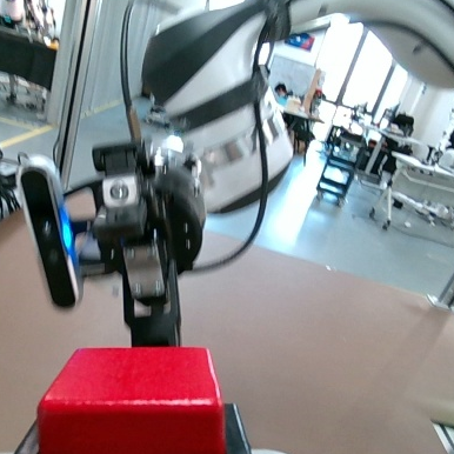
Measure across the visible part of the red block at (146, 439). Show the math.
Real size ~ 4.8 cm
Opposite edges: (40, 442), (224, 438)
Size in pixels = sqrt((224 - 40)**2 + (442 - 438)**2) = 184 px
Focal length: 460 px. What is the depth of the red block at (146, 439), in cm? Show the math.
Distance = focal length * real size / size in pixels = 460 * 4.8 / 184 = 12.0 cm
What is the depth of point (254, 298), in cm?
105.6
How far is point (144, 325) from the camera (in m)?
0.409
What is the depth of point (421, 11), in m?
0.385
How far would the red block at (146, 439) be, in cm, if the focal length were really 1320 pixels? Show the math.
Distance = focal length * real size / size in pixels = 1320 * 4.8 / 184 = 34.4 cm
